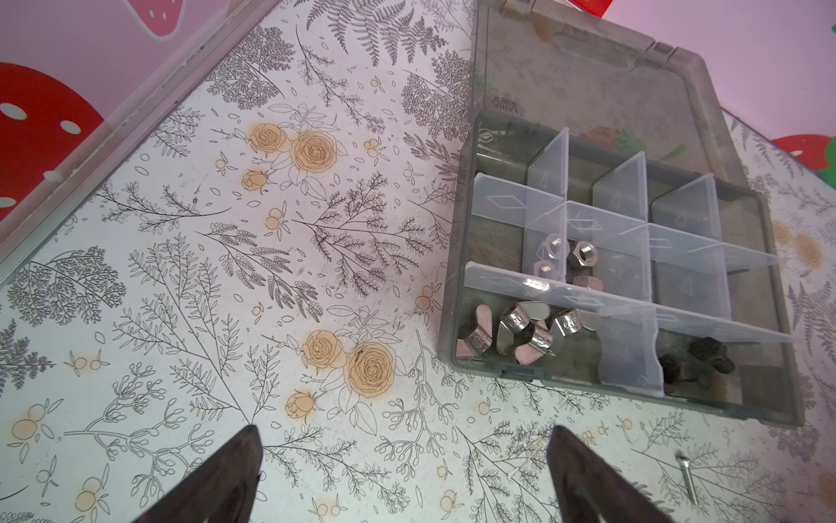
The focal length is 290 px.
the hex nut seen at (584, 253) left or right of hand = right
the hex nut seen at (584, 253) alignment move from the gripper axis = right: 0.163 metres, down: 0.021 metres
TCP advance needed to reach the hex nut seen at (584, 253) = 0.186 metres
